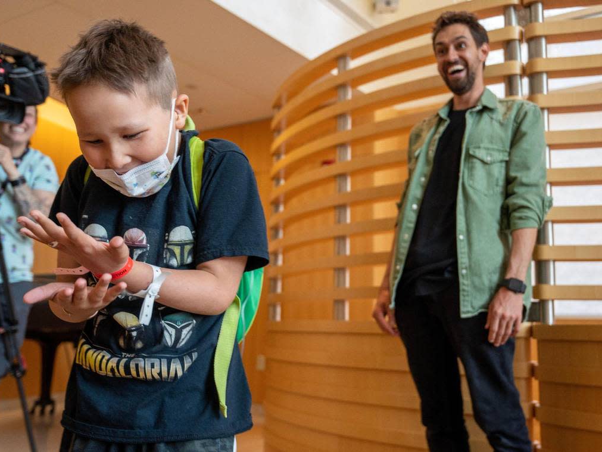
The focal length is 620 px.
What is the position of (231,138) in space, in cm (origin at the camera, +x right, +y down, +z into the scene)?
(-69, -88, 627)

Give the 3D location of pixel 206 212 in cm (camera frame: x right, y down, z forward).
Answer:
(-13, -2, 88)

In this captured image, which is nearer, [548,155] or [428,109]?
[548,155]

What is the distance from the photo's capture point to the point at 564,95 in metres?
2.11

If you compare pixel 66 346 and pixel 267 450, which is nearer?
pixel 267 450

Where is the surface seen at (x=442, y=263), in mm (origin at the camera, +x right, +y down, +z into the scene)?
(405, 108, 1779)

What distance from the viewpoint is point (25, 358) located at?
5549 mm

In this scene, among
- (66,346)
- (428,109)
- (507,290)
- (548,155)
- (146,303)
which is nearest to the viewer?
(146,303)

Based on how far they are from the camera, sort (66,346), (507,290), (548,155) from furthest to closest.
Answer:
1. (66,346)
2. (548,155)
3. (507,290)

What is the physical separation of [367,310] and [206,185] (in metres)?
4.63

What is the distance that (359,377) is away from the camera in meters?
2.41

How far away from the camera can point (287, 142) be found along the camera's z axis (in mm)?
3198

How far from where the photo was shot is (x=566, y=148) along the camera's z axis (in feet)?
7.00

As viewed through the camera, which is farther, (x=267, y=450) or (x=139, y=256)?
(x=267, y=450)

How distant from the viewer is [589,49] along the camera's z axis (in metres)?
5.79

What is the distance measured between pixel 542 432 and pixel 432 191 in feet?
2.89

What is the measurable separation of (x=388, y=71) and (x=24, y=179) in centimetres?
159

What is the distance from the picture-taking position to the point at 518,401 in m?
1.72

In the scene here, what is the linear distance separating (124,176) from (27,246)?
6.84 ft

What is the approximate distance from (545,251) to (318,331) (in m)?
0.98

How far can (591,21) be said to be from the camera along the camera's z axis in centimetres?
209

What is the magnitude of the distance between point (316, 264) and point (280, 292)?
1.39ft

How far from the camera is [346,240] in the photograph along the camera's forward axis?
8.66ft
